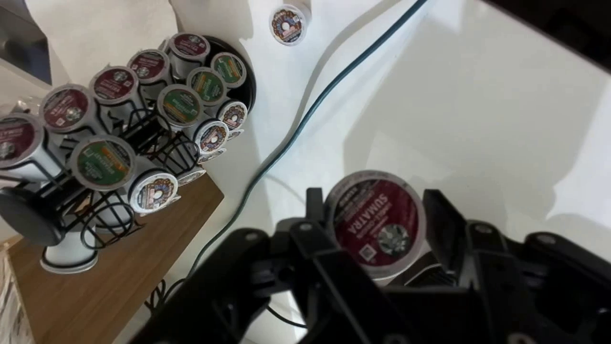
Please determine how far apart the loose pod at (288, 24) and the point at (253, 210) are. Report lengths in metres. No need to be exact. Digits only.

0.38

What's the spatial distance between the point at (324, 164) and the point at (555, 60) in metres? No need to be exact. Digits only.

0.33

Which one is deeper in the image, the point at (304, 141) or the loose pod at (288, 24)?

point at (304, 141)

